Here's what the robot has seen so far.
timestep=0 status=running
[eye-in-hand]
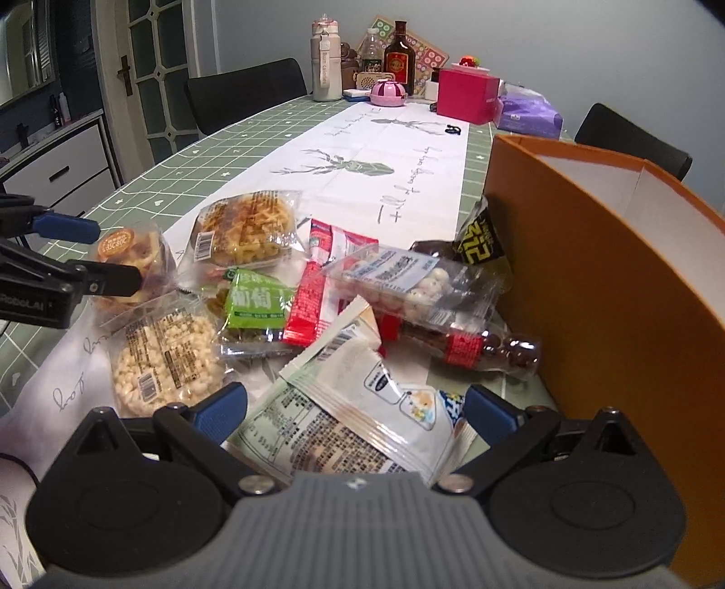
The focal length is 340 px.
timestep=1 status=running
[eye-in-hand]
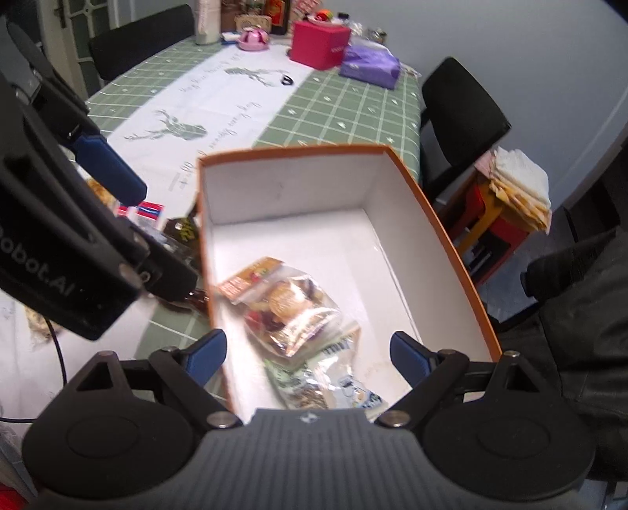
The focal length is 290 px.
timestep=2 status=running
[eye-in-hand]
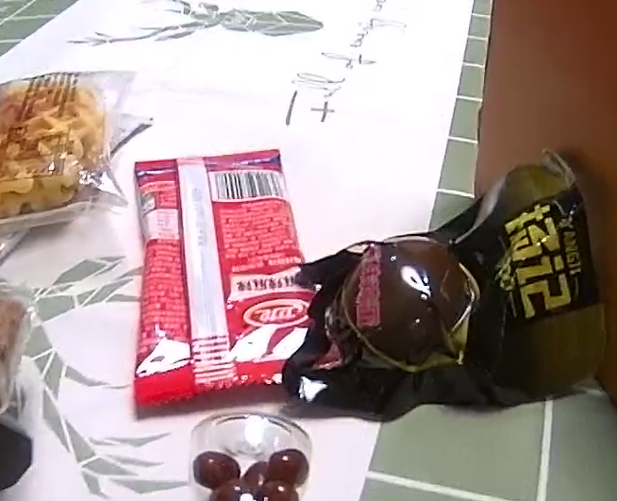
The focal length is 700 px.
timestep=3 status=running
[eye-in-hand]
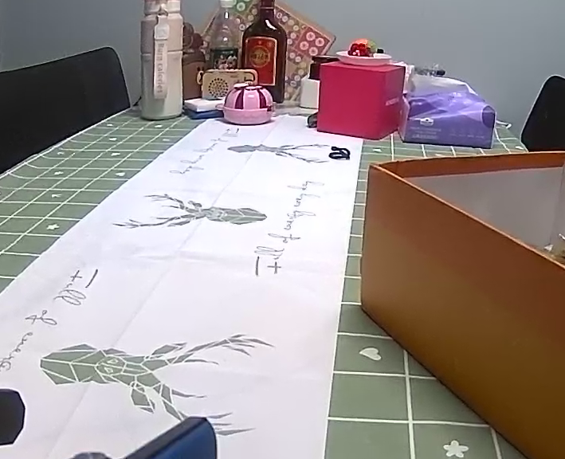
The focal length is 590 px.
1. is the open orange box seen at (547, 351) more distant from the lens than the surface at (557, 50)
No
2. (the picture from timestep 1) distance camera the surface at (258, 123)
About 48.0 cm
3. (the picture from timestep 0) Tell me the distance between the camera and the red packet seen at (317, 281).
About 22.1 cm
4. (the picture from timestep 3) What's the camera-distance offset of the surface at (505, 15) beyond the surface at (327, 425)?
About 81.7 cm
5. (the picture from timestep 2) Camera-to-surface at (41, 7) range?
About 51.4 cm
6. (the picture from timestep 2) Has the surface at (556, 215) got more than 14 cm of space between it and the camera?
Yes
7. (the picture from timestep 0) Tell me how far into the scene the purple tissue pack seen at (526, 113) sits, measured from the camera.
About 59.5 cm
